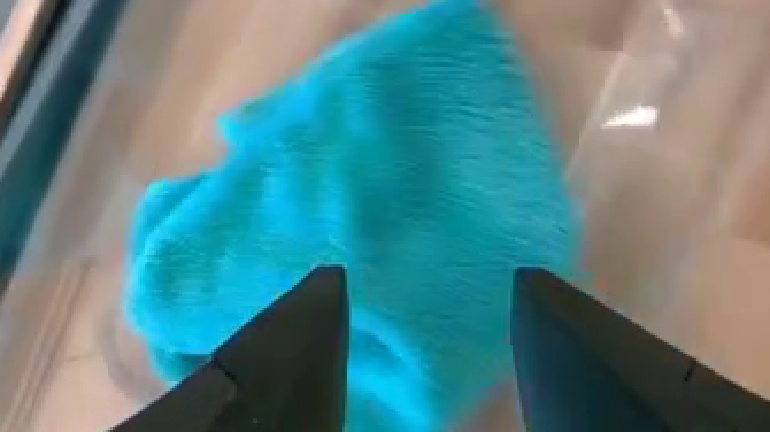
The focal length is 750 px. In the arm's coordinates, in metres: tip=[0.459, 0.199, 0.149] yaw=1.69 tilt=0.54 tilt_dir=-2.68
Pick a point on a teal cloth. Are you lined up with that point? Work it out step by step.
Teal cloth: at (389, 178)
Going straight down, the gripper lands at: (479, 302)
Offset right in the image ≈ -0.023 m
Offset up in the image ≈ 0.034 m
Image right, in the arm's axes = (cos(yaw), sin(yaw)) = (cos(1.69), sin(1.69)) = (-0.119, 0.993)
Image up, in the arm's axes = (-sin(yaw), cos(yaw)) = (-0.993, -0.119)
Move = offset right × image right + offset up × image up = -0.023 × (-0.119, 0.993) + 0.034 × (-0.993, -0.119) = (-0.031, -0.027) m
New position = tip + move = (0.459, 0.199) + (-0.031, -0.027) = (0.428, 0.172) m
Length of the move = √((-0.031)² + (-0.027)²) = 0.041 m
Lined up (within 0.02 m)? 0.041 ≥ 0.02, so no
